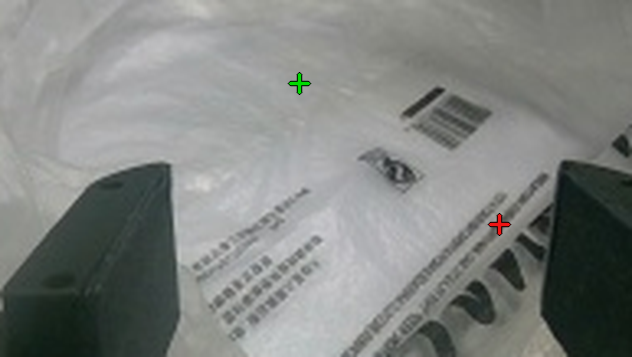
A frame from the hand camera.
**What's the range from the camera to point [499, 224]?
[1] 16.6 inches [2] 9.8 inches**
2

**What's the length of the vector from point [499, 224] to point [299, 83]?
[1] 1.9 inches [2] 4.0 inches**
2

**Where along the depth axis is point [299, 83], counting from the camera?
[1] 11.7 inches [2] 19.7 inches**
1

